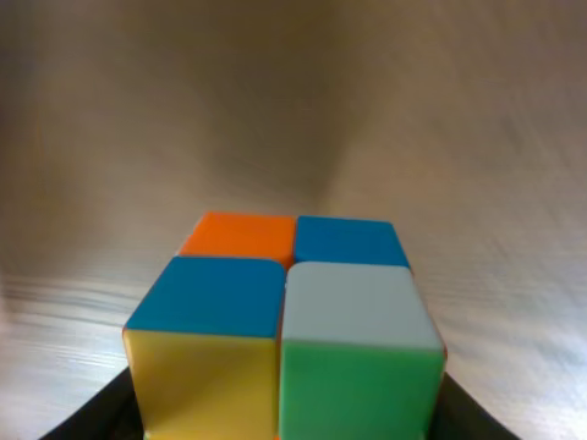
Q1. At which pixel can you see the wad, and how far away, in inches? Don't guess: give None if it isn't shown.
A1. None

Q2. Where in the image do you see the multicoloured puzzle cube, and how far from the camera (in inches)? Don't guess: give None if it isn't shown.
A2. x=284, y=330, 2.5in

